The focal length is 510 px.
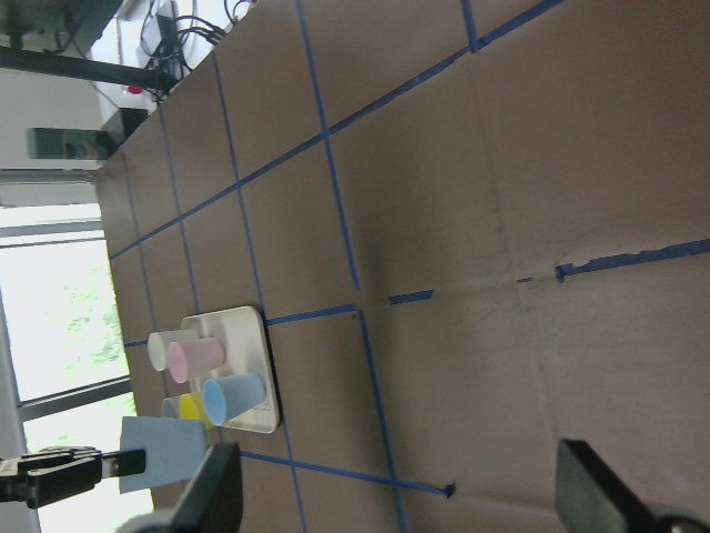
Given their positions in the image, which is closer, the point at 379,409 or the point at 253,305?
the point at 379,409

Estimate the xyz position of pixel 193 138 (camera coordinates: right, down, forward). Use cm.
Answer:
(-29.5, -22.0, 90.2)

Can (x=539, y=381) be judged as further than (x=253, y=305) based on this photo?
No

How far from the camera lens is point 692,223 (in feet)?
1.31

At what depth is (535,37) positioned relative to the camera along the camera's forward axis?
0.47m

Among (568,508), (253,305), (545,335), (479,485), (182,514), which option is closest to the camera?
(182,514)

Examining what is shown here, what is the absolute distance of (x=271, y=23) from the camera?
2.356ft

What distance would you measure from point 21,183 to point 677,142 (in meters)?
1.44

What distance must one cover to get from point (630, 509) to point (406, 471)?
0.57 metres

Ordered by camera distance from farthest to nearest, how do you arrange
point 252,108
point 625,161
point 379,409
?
point 252,108 → point 379,409 → point 625,161

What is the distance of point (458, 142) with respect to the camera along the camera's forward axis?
0.54 meters

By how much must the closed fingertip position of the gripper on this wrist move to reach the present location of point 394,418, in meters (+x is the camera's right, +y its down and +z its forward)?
(0.030, 0.135, 0.486)

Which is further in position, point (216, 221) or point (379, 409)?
point (216, 221)

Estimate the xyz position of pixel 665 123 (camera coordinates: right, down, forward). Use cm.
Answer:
(24.1, -11.1, 40.6)

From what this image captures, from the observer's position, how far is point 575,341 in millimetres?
477

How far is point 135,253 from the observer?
1.12 m

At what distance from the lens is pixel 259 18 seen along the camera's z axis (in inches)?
28.99

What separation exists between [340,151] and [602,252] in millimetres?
344

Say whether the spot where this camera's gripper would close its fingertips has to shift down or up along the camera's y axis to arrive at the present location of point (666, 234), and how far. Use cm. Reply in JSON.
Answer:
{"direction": "up", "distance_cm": 8.3}

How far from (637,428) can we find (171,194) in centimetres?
85.2

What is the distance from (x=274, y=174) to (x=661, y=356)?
0.54 m

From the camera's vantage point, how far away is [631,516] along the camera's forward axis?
0.11 m

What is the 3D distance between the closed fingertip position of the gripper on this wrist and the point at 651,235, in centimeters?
35.7

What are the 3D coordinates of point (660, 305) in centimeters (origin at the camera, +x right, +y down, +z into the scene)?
(24.8, 3.5, 42.4)

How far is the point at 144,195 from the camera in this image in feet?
3.48

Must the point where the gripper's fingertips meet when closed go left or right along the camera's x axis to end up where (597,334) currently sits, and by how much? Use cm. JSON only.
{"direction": "right", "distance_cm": 20.2}

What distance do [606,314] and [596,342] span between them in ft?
0.09
